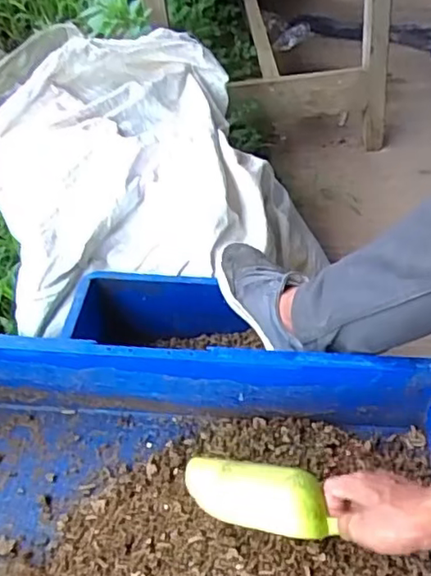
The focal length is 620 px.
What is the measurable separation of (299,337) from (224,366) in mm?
110

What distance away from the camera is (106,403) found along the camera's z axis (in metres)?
0.760

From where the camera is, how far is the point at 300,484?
570 mm

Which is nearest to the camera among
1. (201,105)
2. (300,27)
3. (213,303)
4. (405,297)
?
(405,297)

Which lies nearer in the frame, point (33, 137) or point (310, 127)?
point (33, 137)

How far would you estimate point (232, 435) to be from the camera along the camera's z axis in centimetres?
71.8

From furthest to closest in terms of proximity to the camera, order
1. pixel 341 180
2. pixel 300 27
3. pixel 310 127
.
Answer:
pixel 300 27
pixel 310 127
pixel 341 180

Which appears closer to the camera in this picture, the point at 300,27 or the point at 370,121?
the point at 370,121

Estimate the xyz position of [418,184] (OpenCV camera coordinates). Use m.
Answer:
(0.474, -0.241, 1.432)

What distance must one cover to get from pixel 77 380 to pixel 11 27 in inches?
58.24

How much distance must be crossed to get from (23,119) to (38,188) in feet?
0.415

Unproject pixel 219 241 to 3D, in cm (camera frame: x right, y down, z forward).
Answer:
(0.6, -7.2, 97.0)

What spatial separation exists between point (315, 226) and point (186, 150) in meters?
0.389

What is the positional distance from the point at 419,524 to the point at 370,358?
23.8 cm

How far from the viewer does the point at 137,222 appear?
1017mm

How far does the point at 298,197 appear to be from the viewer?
1.360 meters

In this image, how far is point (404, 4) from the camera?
87.12 inches

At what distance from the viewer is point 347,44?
6.689 ft

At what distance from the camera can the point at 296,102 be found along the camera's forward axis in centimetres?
142.1

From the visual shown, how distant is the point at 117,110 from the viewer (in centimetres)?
107.4

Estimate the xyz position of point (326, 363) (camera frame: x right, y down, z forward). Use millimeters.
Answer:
(123, 83, 677)

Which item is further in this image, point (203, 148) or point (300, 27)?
point (300, 27)

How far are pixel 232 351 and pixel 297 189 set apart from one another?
29.94 inches
